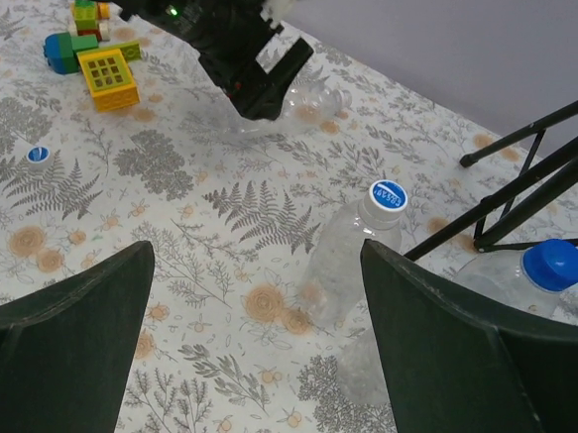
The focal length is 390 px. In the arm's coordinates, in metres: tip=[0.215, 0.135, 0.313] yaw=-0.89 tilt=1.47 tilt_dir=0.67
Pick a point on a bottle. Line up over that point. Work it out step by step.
Bottle: at (332, 288)
Spot straight below the gripper: (234, 383)
Error right in the picture ~ 0.087 m
Error up in the picture ~ 0.070 m
Picture right, in the arm's axes = (cos(yaw), sin(yaw)) = (cos(-0.89), sin(-0.89)) = (0.629, -0.777)
Picture up, in the arm's axes = (-sin(yaw), cos(yaw)) = (0.777, 0.629)
Move = error right * picture right + error up * picture up = 0.087 * (0.629, -0.777) + 0.070 * (0.777, 0.629) = (0.109, -0.024) m
Target = tip + move = (0.215, 0.135) + (0.109, -0.024) = (0.324, 0.111) m
Length of the move = sqrt(0.109**2 + (-0.024)**2) = 0.112 m
Lined up before the move (within 0.02 m)? 0.112 >= 0.02, so no
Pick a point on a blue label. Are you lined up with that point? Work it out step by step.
Blue label: at (390, 194)
Spot straight below the gripper: (234, 383)
Error right in the picture ~ 0.102 m
Error up in the picture ~ 0.095 m
Picture right, in the arm's axes = (cos(yaw), sin(yaw)) = (cos(-0.89), sin(-0.89)) = (0.629, -0.777)
Picture up, in the arm's axes = (-sin(yaw), cos(yaw)) = (0.777, 0.629)
Move = error right * picture right + error up * picture up = 0.102 * (0.629, -0.777) + 0.095 * (0.777, 0.629) = (0.138, -0.019) m
Target = tip + move = (0.215, 0.135) + (0.138, -0.019) = (0.353, 0.116) m
Length of the move = sqrt(0.138**2 + (-0.019)**2) = 0.139 m
Lined up (within 0.02 m)? 0.139 >= 0.02, so no
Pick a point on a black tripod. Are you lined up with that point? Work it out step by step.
Black tripod: at (552, 187)
Spot straight below the gripper: (234, 383)
Error right in the picture ~ 0.307 m
Error up in the picture ~ 0.161 m
Picture right, in the arm's axes = (cos(yaw), sin(yaw)) = (cos(-0.89), sin(-0.89)) = (0.629, -0.777)
Picture up, in the arm's axes = (-sin(yaw), cos(yaw)) = (0.777, 0.629)
Move = error right * picture right + error up * picture up = 0.307 * (0.629, -0.777) + 0.161 * (0.777, 0.629) = (0.318, -0.137) m
Target = tip + move = (0.215, 0.135) + (0.318, -0.137) = (0.533, -0.002) m
Length of the move = sqrt(0.318**2 + (-0.137)**2) = 0.346 m
Lined up (within 0.02 m)? 0.346 >= 0.02, so no
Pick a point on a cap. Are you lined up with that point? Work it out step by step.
Cap: at (550, 264)
Spot straight below the gripper: (234, 383)
Error right in the picture ~ 0.187 m
Error up in the picture ~ 0.034 m
Picture right, in the arm's axes = (cos(yaw), sin(yaw)) = (cos(-0.89), sin(-0.89)) = (0.629, -0.777)
Picture up, in the arm's axes = (-sin(yaw), cos(yaw)) = (0.777, 0.629)
Move = error right * picture right + error up * picture up = 0.187 * (0.629, -0.777) + 0.034 * (0.777, 0.629) = (0.144, -0.124) m
Target = tip + move = (0.215, 0.135) + (0.144, -0.124) = (0.359, 0.011) m
Length of the move = sqrt(0.144**2 + (-0.124)**2) = 0.190 m
Lined up (within 0.02 m)? 0.190 >= 0.02, so no
